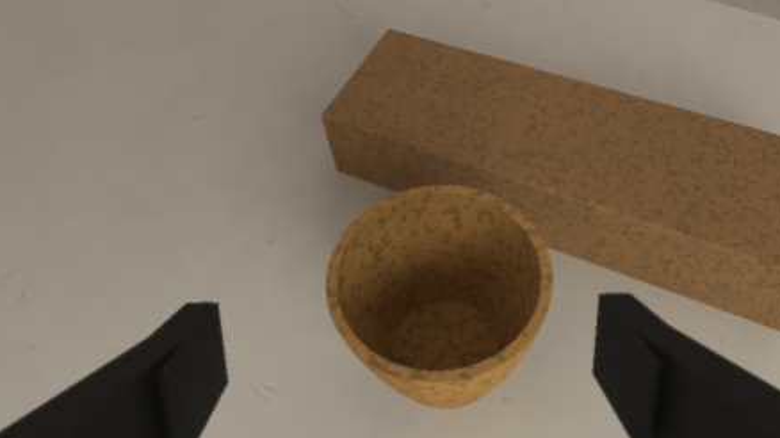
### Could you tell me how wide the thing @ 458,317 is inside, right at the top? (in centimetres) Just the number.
6.7

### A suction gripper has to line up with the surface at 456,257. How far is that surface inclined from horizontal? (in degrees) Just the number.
78

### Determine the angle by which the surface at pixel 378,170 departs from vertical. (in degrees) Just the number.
0

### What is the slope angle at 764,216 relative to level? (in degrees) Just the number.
0

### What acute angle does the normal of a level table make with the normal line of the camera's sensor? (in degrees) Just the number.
36

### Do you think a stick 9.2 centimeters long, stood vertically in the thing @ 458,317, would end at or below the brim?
No

